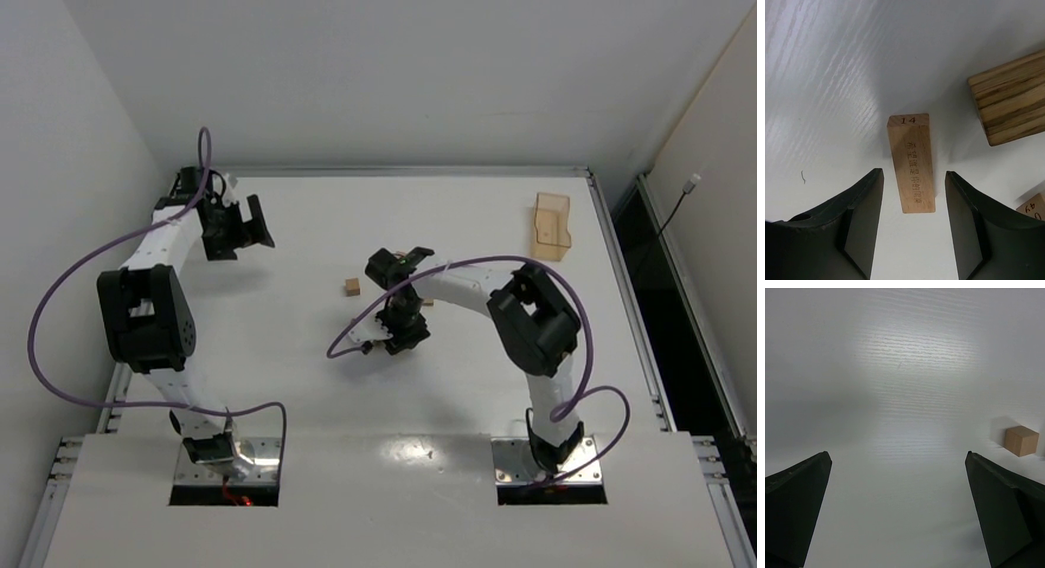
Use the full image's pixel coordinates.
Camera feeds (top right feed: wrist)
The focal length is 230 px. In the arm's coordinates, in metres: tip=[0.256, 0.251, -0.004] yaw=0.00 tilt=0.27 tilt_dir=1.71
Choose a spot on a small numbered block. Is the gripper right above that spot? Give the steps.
Small numbered block: pixel (1040, 207)
Spot straight below the gripper: (911, 176)
Offset right in the image: about 0.089 m
Offset up in the image: about -0.025 m
Image right, in the arm's axes = (cos(yaw), sin(yaw)) = (cos(0.00), sin(0.00)) = (1.000, 0.000)
Image up, in the arm's axes = (-sin(yaw), cos(yaw)) = (0.000, 1.000)
Move = offset right * image right + offset up * image up = 0.089 * (1.000, 0.000) + (-0.025) * (0.000, 1.000) = (0.089, -0.025) m
Goal = tip + move = (0.256, 0.251) + (0.089, -0.025) = (0.345, 0.226) m
Distance to move = sqrt(0.089^2 + (-0.025)^2) = 0.092 m
Lined up (within 0.02 m)? 0.092 >= 0.02, so no
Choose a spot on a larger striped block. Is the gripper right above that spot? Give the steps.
Larger striped block: pixel (1037, 90)
Spot straight below the gripper: (911, 176)
Offset right in the image: about 0.056 m
Offset up in the image: about 0.064 m
Image right, in the arm's axes = (cos(yaw), sin(yaw)) = (cos(0.00), sin(0.00)) = (1.000, 0.000)
Image up, in the arm's axes = (-sin(yaw), cos(yaw)) = (0.000, 1.000)
Move = offset right * image right + offset up * image up = 0.056 * (1.000, 0.000) + 0.064 * (0.000, 1.000) = (0.056, 0.064) m
Goal = tip + move = (0.256, 0.251) + (0.056, 0.064) = (0.312, 0.315) m
Distance to move = sqrt(0.056^2 + 0.064^2) = 0.085 m
Lined up (within 0.02 m)? 0.085 >= 0.02, so no
